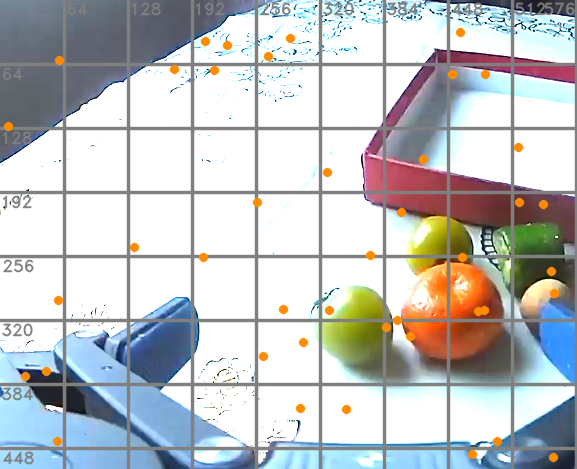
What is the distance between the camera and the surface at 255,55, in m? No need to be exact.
0.54 m

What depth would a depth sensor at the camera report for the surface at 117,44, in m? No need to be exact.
0.84 m

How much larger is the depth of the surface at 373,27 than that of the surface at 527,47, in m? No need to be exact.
0.08 m

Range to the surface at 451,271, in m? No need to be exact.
0.22 m

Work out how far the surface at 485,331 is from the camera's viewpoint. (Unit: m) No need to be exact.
0.21 m

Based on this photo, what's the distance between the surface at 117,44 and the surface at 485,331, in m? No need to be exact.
0.83 m

